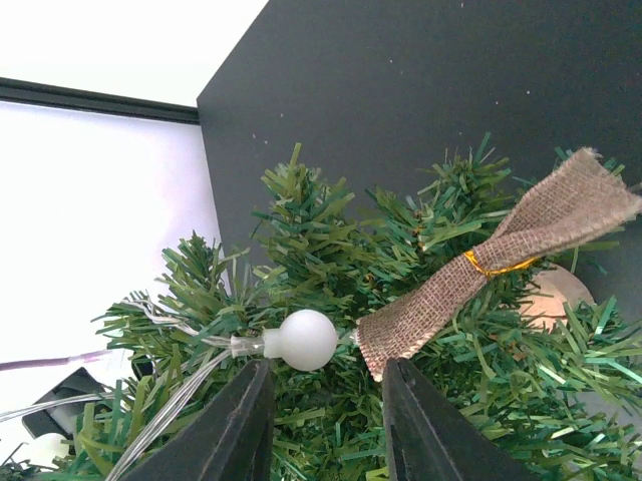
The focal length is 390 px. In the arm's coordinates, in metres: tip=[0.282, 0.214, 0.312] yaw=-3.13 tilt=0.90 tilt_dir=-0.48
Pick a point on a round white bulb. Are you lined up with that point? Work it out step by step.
Round white bulb: at (306, 338)
Where the gripper would land, going straight down: (434, 338)
Gap right in the image: about -0.008 m
Gap up in the image: about 0.008 m
Image right, in the arm's axes = (cos(yaw), sin(yaw)) = (cos(-3.13), sin(-3.13)) = (-1.000, -0.012)
Image up, in the arm's axes = (-sin(yaw), cos(yaw)) = (0.012, -1.000)
Move = gap right * image right + gap up * image up = -0.008 * (-1.000, -0.012) + 0.008 * (0.012, -1.000) = (0.008, -0.008) m
New position = tip + move = (0.282, 0.214) + (0.008, -0.008) = (0.290, 0.206) m
Length of the move = sqrt(0.008^2 + (-0.008)^2) = 0.011 m
Lined up (within 0.02 m)? 0.011 < 0.02, so yes
